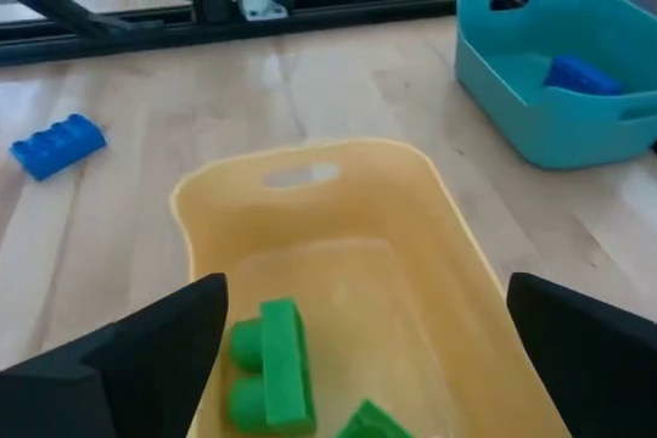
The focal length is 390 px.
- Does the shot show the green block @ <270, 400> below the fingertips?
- yes
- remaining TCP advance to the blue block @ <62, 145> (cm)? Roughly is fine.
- 22 cm
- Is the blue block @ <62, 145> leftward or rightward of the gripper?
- left
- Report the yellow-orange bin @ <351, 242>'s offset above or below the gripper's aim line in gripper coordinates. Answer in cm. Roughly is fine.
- down by 5 cm
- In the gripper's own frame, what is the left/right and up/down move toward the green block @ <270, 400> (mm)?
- left by 37 mm and down by 80 mm
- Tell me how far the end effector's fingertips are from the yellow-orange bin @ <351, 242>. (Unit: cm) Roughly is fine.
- 15 cm
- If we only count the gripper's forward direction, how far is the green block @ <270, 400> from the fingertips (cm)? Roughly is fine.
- 4 cm
